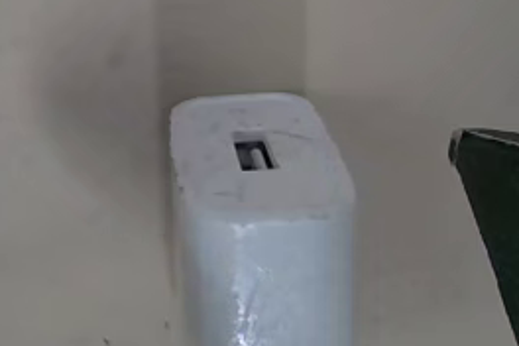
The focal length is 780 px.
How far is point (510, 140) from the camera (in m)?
0.092
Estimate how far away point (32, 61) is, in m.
0.131
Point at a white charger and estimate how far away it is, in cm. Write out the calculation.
Position in the image: (264, 185)
Edge pixels: (184, 296), (351, 288)
Size in the image = sqrt((351 - 184)**2 + (296 - 288)**2) = 167 px
Actual size ~ 2.3 cm
Depth = focal length * actual size / size in the image = 780 * 2.3 / 167 = 10.7 cm
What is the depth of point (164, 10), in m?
0.129
